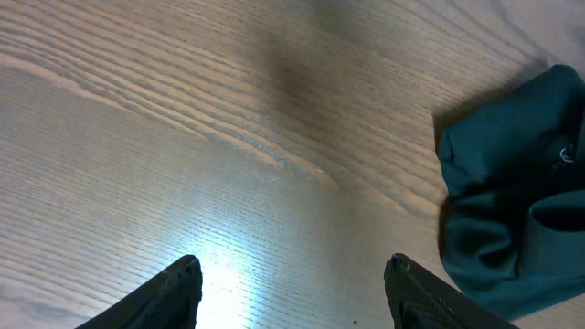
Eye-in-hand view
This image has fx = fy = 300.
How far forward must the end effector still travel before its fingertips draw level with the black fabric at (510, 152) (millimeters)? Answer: Around 200 millimeters to go.
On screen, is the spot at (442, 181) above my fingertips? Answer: Yes.
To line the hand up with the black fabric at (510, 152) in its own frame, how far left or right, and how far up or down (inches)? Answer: It's 8.5 inches to the right and 1.8 inches down in the gripper's frame.
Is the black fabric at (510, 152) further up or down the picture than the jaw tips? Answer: The black fabric at (510, 152) is further up in the picture.
